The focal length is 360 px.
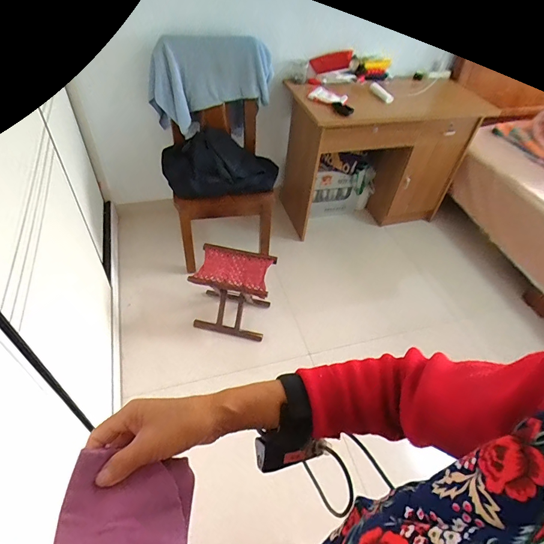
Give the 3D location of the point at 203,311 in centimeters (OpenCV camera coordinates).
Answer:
(-32.3, 18.7, 168.2)

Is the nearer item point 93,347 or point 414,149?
point 93,347

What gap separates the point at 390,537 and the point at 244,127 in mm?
1850

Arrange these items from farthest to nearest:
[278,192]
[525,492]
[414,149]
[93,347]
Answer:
[278,192] > [414,149] > [93,347] > [525,492]

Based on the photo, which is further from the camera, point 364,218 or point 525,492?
point 364,218

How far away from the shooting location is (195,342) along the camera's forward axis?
5.351ft

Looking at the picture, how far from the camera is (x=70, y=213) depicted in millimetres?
1392

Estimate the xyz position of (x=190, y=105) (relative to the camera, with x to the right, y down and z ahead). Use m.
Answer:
(-0.380, -0.773, 1.663)

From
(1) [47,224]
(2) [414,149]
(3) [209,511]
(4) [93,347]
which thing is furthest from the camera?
(2) [414,149]

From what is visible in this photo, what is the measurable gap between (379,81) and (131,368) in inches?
72.77

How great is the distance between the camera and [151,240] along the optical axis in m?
1.76

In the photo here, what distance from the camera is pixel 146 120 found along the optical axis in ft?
5.54

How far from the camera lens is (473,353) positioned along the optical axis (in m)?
2.12

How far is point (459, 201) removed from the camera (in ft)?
7.27

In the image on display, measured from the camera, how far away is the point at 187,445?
0.32m

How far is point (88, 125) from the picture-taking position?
1705 mm

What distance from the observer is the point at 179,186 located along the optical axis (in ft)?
5.36

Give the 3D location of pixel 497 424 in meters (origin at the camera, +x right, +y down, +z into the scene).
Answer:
(0.153, 0.104, 0.244)

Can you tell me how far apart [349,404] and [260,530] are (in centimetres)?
103.9

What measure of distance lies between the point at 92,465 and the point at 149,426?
0.06 m

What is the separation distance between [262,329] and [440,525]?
1.43m

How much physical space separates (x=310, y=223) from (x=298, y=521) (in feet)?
5.19

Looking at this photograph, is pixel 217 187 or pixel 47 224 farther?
pixel 217 187
